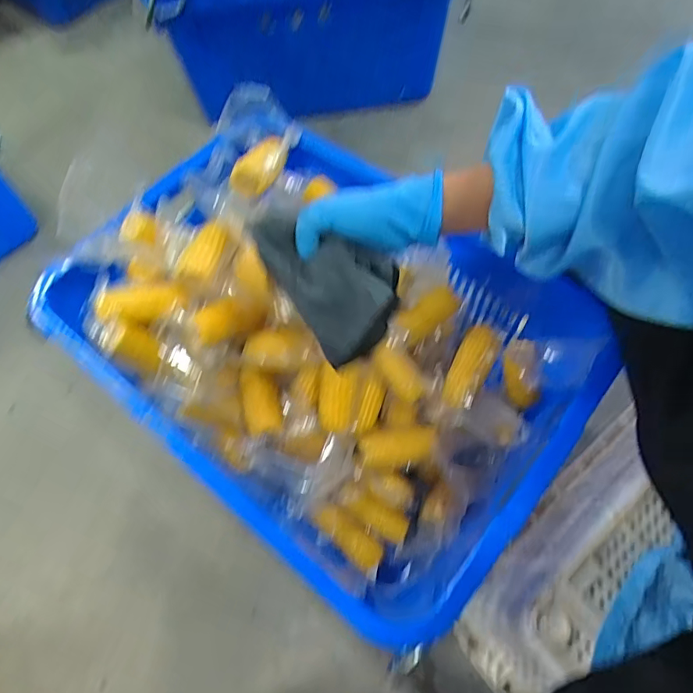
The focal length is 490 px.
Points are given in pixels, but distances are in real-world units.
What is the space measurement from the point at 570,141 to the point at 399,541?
0.54 meters

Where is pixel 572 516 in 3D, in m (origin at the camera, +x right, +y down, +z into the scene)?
(0.266, 0.200, 0.580)

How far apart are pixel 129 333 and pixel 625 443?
738mm

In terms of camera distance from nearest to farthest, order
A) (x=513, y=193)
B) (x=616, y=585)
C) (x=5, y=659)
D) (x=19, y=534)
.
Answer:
(x=513, y=193) → (x=616, y=585) → (x=5, y=659) → (x=19, y=534)

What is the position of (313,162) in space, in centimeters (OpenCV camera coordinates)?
(-4.7, -26.3, 70.4)

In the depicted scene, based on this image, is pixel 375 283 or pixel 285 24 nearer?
pixel 375 283

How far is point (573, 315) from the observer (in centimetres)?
63.9

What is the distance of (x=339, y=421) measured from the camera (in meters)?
0.68

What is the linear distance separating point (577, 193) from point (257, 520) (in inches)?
15.76

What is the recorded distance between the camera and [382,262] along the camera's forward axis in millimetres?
468

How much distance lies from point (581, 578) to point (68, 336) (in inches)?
24.29

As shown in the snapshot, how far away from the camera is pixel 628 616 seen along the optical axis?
47.9 centimetres

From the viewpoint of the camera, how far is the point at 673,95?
31.4 cm

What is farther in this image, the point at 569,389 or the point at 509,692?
the point at 509,692

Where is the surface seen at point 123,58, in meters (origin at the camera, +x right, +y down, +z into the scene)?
(-0.470, -0.608, 1.039)

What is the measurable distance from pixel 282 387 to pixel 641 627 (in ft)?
1.58

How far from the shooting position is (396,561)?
673 millimetres

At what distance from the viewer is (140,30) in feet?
3.14

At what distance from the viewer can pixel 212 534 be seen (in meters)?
0.74

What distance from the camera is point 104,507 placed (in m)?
0.77

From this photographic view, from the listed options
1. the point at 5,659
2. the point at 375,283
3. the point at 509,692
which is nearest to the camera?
the point at 375,283

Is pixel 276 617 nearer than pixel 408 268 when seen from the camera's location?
No

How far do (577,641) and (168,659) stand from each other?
0.52 meters
